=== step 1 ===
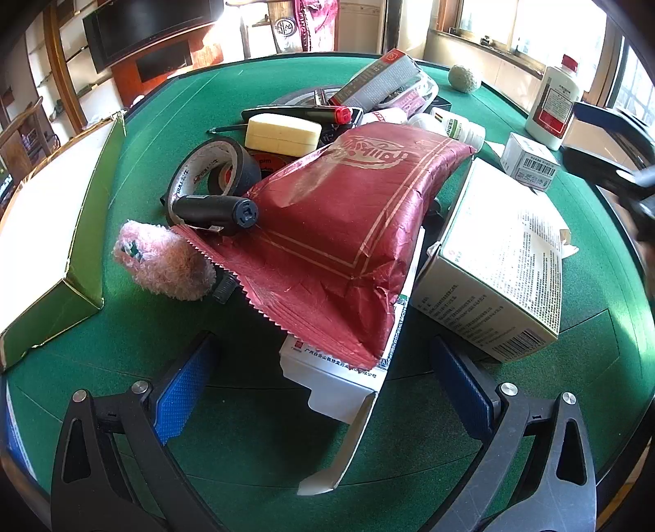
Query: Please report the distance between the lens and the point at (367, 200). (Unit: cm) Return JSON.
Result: {"result_cm": 8.7}
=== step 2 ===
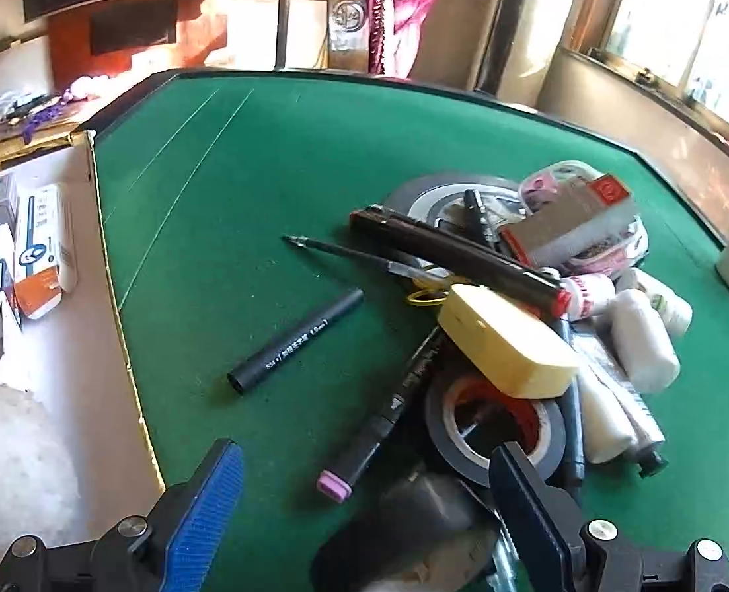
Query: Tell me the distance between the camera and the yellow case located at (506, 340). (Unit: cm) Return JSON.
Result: {"result_cm": 14.9}
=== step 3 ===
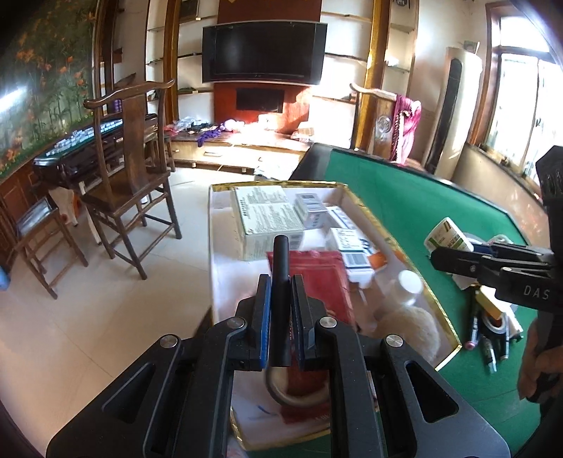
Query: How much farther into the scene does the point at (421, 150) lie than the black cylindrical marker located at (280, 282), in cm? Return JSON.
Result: {"result_cm": 159.5}
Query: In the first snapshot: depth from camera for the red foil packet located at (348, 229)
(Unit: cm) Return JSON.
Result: {"result_cm": 8.1}
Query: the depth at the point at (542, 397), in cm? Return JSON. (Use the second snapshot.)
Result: {"result_cm": 15.0}
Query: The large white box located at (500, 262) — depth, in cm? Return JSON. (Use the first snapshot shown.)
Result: {"result_cm": 8.7}
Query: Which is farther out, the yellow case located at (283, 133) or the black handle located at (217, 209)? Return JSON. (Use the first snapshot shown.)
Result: {"result": "yellow case"}
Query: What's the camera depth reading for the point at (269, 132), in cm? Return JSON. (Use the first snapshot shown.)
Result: {"result_cm": 12.7}
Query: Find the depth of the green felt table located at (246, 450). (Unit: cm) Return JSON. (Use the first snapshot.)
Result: {"result_cm": 9.1}
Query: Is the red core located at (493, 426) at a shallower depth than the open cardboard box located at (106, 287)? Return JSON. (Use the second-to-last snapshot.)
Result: {"result": true}
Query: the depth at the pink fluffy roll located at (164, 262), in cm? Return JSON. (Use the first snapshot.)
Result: {"result_cm": 9.9}
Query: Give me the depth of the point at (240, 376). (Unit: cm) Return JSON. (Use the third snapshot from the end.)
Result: {"result_cm": 11.1}
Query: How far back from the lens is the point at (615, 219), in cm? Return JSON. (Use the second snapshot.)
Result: {"result_cm": 22.0}
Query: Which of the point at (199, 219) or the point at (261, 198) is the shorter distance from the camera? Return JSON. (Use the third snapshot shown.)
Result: {"result": "point at (261, 198)"}
